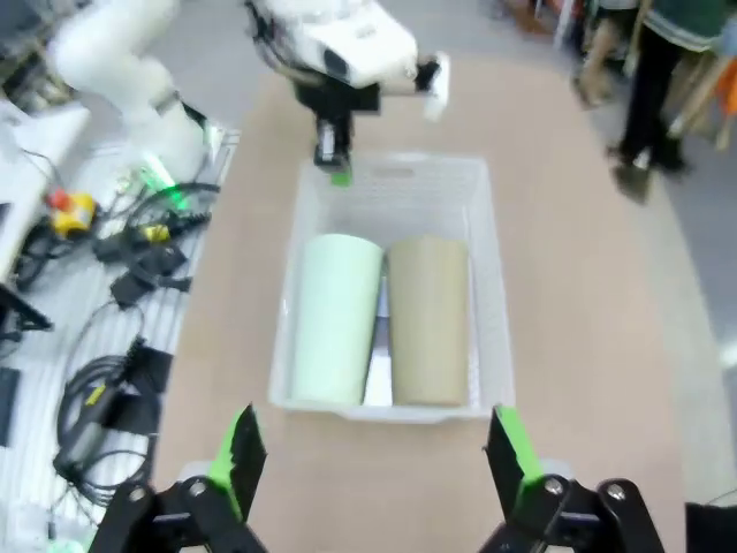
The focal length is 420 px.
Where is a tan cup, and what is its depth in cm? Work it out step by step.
Location: (428, 265)
Endpoints: (427, 236), (430, 404)
Size in pixels = sqrt((430 - 427)^2 + (404 - 236)^2) = 168 px
Actual size ≈ 15.3 cm
Depth = focal length * actual size / size in pixels = 420 * 15.3 / 168 = 38.2 cm
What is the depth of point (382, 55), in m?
0.279
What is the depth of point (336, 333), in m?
0.366
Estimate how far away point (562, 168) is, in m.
0.567
